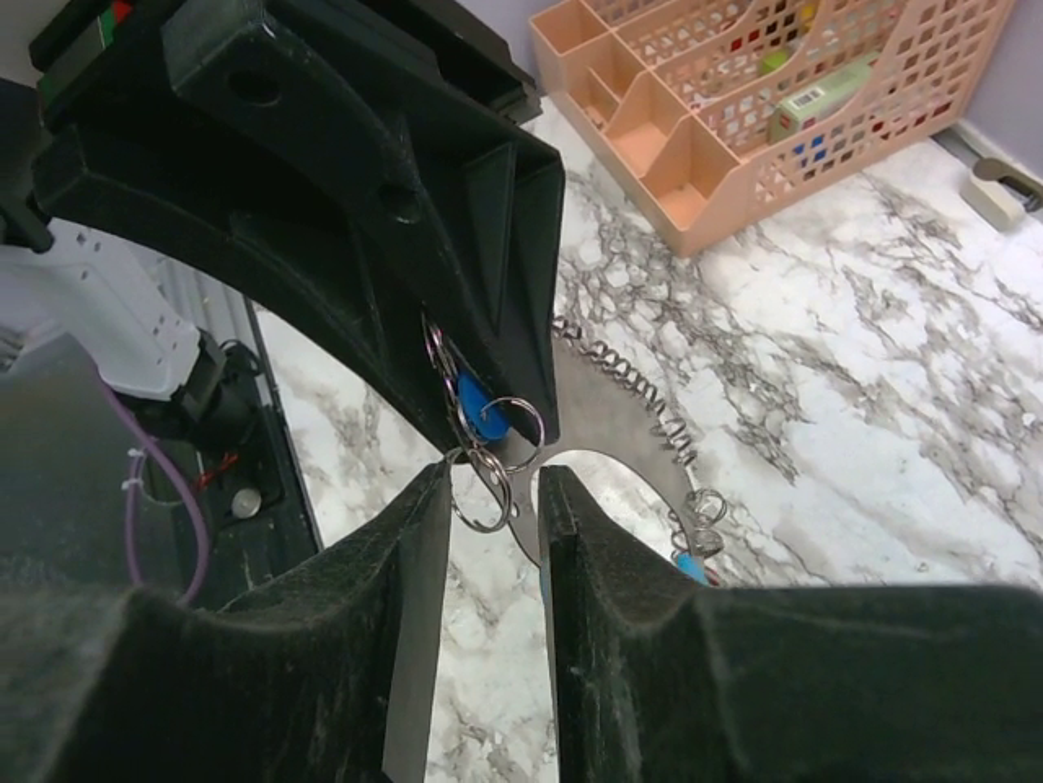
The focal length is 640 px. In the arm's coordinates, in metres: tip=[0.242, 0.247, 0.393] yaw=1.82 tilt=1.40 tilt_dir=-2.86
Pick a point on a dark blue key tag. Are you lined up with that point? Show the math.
Dark blue key tag: at (491, 424)
Where the gripper would land if lowered vertically: (514, 505)
Error right in the image ≈ -0.003 m
Error up in the image ≈ 0.016 m
Image right, in the arm's axes = (cos(yaw), sin(yaw)) = (cos(1.82), sin(1.82)) = (-0.247, 0.969)
Image up, in the arm's axes = (-sin(yaw), cos(yaw)) = (-0.969, -0.247)
Move = error right × image right + error up × image up = -0.003 × (-0.247, 0.969) + 0.016 × (-0.969, -0.247) = (-0.015, -0.007) m
Goal = tip + move = (0.242, 0.247) + (-0.015, -0.007) = (0.227, 0.240) m
Distance to move = √((-0.015)² + (-0.007)²) = 0.017 m
Lined up (within 0.02 m)? 0.017 < 0.02, so yes
